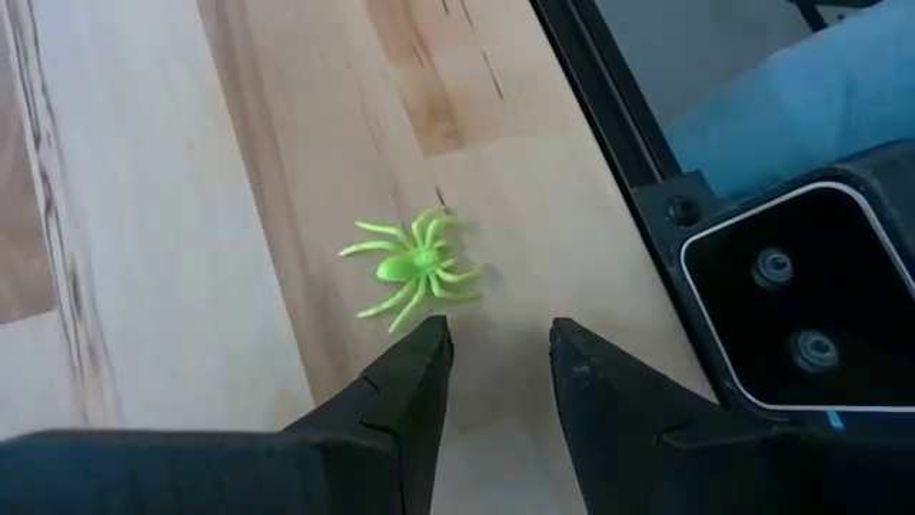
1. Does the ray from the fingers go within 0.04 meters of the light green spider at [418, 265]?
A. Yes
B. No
A
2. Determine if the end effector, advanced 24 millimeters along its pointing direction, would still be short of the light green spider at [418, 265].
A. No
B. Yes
A
